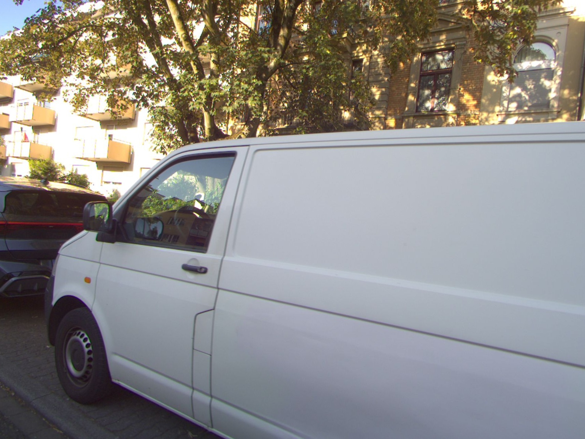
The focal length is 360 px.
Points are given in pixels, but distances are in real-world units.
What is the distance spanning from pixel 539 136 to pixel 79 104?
1319cm

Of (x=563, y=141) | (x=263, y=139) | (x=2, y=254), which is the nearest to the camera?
(x=563, y=141)

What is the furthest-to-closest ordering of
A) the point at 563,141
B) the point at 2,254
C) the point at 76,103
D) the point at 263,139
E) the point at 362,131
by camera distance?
the point at 76,103
the point at 2,254
the point at 263,139
the point at 362,131
the point at 563,141

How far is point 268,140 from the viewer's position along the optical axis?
222cm

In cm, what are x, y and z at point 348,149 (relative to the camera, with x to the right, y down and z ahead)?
(28, -33, 178)

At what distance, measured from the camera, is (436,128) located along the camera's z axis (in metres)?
1.45

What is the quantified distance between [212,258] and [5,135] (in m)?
41.3

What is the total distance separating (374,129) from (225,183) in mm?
865

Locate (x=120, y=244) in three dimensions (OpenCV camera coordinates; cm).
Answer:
(-116, 17, 245)

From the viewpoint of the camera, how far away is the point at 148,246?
2339 mm

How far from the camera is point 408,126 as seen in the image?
4.89 ft

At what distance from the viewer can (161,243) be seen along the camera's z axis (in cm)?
254

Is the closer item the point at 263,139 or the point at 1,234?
the point at 263,139

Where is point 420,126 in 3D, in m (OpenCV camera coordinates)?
(0.52, -0.36, 1.45)

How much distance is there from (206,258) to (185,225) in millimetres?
363

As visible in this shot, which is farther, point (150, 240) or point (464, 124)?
point (150, 240)

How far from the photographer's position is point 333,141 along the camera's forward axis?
1.70m

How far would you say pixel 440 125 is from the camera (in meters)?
1.41

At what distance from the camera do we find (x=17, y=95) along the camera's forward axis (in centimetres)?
3310

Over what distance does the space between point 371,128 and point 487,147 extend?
48 cm

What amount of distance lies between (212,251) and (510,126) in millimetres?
1739

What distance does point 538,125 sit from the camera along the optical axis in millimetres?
1261

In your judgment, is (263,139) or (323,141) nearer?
(323,141)
